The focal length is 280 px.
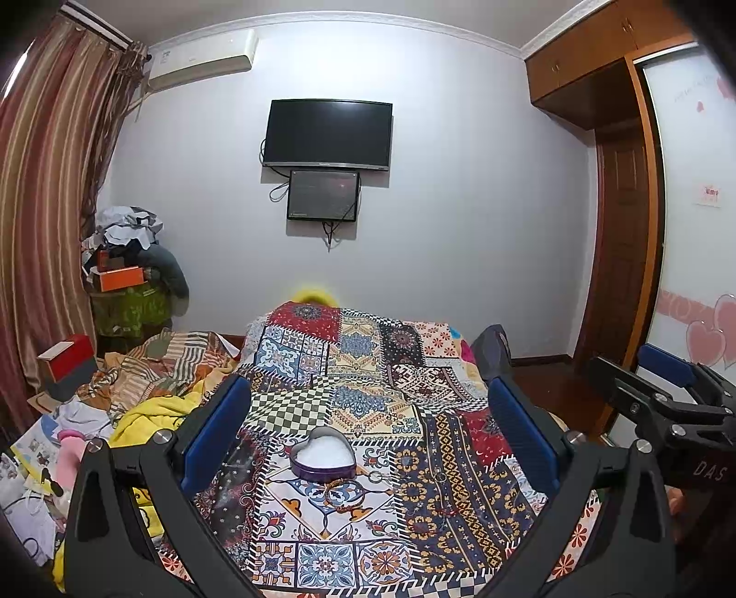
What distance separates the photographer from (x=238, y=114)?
137.2cm

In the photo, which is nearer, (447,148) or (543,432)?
(543,432)

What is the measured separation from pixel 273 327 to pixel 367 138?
1.188 m

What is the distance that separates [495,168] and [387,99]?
82.4 centimetres

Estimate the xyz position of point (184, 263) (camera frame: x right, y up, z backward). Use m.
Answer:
(-1.211, 0.212, -1.557)

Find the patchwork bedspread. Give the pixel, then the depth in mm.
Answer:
[368,368], 829 mm

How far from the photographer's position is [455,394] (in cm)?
72.7

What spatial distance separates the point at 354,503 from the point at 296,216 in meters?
1.451

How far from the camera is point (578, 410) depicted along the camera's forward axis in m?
1.356

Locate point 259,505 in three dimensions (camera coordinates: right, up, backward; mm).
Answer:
(-151, -288, -287)

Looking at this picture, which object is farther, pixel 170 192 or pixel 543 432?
pixel 170 192

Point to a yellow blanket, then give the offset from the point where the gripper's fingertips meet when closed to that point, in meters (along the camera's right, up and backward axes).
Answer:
[147,414], offset (-0.469, -0.216, -0.291)

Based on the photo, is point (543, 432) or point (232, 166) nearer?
point (543, 432)

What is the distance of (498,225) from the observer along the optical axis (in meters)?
1.686

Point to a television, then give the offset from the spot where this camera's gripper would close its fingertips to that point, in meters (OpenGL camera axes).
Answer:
(328, 135), offset (-0.233, 0.948, -1.276)

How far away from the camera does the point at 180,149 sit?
1.375 meters

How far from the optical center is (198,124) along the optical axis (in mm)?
1352

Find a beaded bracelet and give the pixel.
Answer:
(343,489)

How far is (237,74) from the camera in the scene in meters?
1.289

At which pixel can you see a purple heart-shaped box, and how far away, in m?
(323,454), 0.385 m

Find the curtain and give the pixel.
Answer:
(54, 184)

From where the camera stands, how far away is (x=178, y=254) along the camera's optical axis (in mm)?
1538

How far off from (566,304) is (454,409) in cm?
193.9
